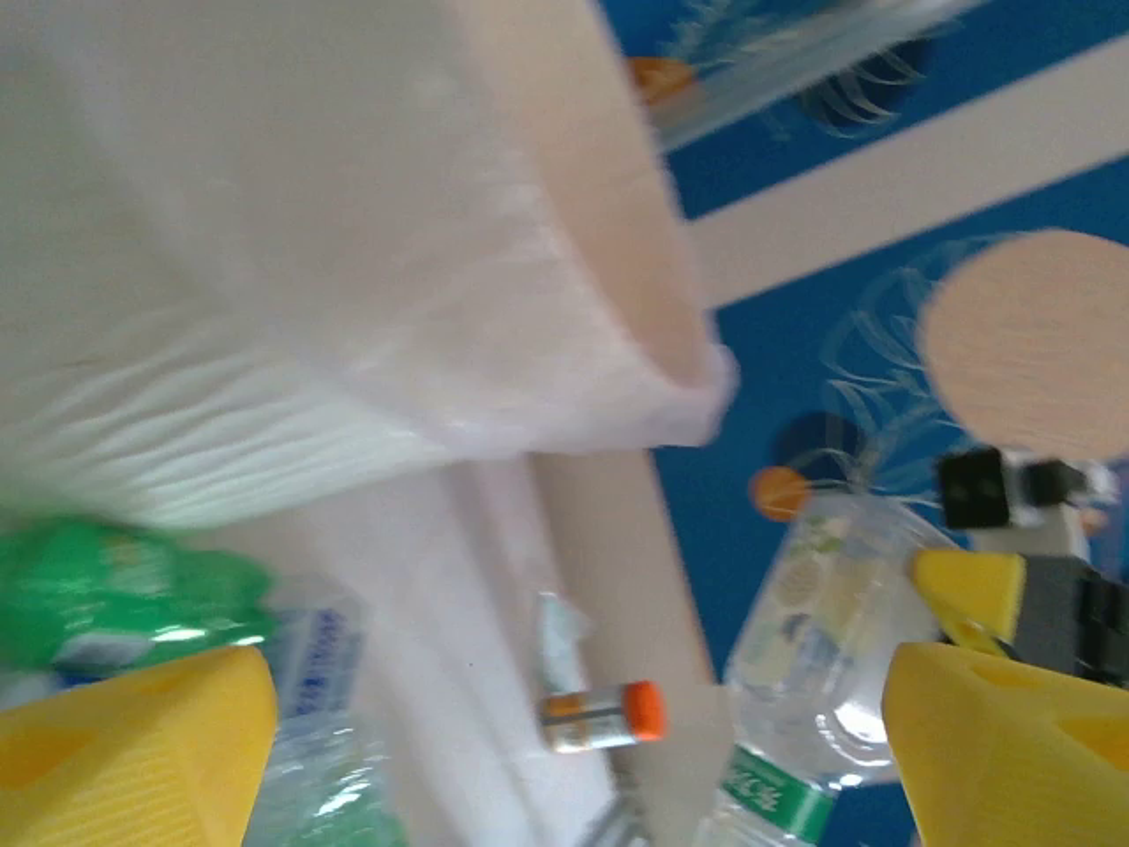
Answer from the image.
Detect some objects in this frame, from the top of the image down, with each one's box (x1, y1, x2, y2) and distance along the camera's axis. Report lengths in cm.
1. white plastic bag: [0, 0, 730, 526], 18.8 cm
2. green plastic bottle: [0, 519, 273, 676], 27.5 cm
3. orange-capped small bottle: [540, 681, 667, 753], 62.9 cm

